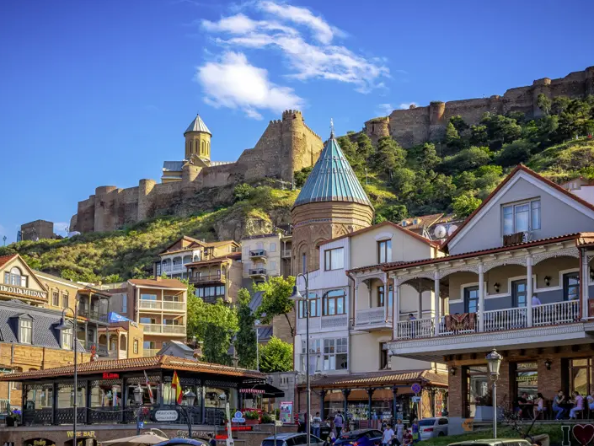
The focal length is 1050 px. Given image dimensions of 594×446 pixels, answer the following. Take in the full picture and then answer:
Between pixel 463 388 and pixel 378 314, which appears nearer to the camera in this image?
pixel 463 388

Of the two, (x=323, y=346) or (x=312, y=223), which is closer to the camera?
(x=323, y=346)

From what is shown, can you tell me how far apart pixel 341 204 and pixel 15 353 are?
90.2 feet

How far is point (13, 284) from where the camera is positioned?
73706 mm

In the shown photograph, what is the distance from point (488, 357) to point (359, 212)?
150ft

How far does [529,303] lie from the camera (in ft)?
121

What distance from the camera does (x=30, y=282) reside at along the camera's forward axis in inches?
2959

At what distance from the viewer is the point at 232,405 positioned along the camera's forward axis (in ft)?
156

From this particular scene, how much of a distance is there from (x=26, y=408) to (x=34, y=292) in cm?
2740

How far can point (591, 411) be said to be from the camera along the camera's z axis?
115 feet

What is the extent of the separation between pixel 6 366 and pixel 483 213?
26.5 m

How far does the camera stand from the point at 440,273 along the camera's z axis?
40676 millimetres

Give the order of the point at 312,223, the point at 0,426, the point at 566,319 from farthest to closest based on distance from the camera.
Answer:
the point at 312,223, the point at 0,426, the point at 566,319

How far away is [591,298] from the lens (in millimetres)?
35865

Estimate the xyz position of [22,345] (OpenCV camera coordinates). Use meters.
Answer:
(-14.75, 6.56, 56.43)

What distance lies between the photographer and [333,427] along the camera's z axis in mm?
44510

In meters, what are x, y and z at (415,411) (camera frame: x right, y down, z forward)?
(5.41, 8.59, 48.07)

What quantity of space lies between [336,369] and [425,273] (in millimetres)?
14739

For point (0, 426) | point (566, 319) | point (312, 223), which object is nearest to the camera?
point (566, 319)

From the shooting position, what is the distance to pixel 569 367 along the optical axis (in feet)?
124

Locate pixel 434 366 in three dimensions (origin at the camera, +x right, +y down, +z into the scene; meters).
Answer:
(6.46, 6.74, 49.74)

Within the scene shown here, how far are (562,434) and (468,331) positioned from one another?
19.1ft

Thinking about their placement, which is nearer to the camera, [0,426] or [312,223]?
[0,426]
